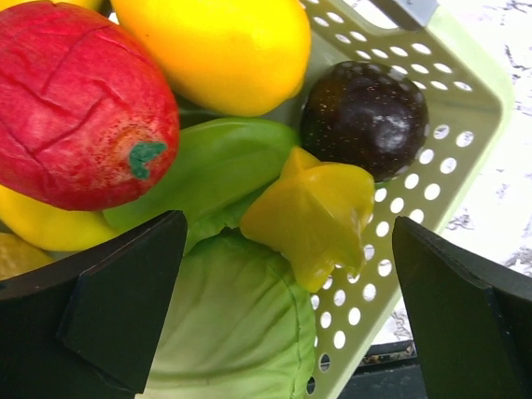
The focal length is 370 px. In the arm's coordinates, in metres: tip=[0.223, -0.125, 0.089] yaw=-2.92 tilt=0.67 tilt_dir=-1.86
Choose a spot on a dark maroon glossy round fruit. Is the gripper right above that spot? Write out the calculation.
Dark maroon glossy round fruit: pixel (366, 119)
Where the gripper would land: (274, 211)
Offset right in the picture ≈ 0.045 m
Offset up in the picture ≈ 0.039 m
Picture right, in the arm's axes = (cos(yaw), sin(yaw)) = (cos(-2.92), sin(-2.92)) = (-0.976, -0.220)
Picture up, in the arm's axes = (-sin(yaw), cos(yaw)) = (0.220, -0.976)
Move = offset right · picture right + offset up · picture up = 0.045 · (-0.976, -0.220) + 0.039 · (0.220, -0.976) = (-0.035, -0.048) m
New position = tip + move = (0.223, -0.125) + (-0.035, -0.048) = (0.188, -0.173) m
Distance to move = √((-0.035)² + (-0.048)²) = 0.059 m
Lined up (within 0.02 m)? 0.059 ≥ 0.02, so no
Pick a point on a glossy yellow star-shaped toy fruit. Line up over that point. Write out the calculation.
Glossy yellow star-shaped toy fruit: pixel (312, 214)
Where the gripper would land: (274, 211)
Offset right in the picture ≈ 0.014 m
Offset up in the picture ≈ 0.001 m
Picture right, in the arm's axes = (cos(yaw), sin(yaw)) = (cos(-2.92), sin(-2.92)) = (-0.976, -0.220)
Picture up, in the arm's axes = (-sin(yaw), cos(yaw)) = (0.220, -0.976)
Move = offset right · picture right + offset up · picture up = 0.014 · (-0.976, -0.220) + 0.001 · (0.220, -0.976) = (-0.013, -0.004) m
New position = tip + move = (0.223, -0.125) + (-0.013, -0.004) = (0.210, -0.129) m
Distance to move = √((-0.013)² + (-0.004)²) = 0.014 m
Already lined up (within 0.02 m)? 0.014 < 0.02, so yes
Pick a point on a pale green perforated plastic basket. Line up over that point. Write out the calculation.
Pale green perforated plastic basket: pixel (469, 95)
Where the gripper would land: (274, 211)
Offset right in the picture ≈ 0.093 m
Offset up in the picture ≈ 0.049 m
Picture right, in the arm's axes = (cos(yaw), sin(yaw)) = (cos(-2.92), sin(-2.92)) = (-0.976, -0.220)
Picture up, in the arm's axes = (-sin(yaw), cos(yaw)) = (0.220, -0.976)
Move = offset right · picture right + offset up · picture up = 0.093 · (-0.976, -0.220) + 0.049 · (0.220, -0.976) = (-0.080, -0.068) m
New position = tip + move = (0.223, -0.125) + (-0.080, -0.068) = (0.143, -0.193) m
Distance to move = √((-0.080)² + (-0.068)²) = 0.105 m
Already lined up (within 0.02 m)? 0.105 ≥ 0.02, so no
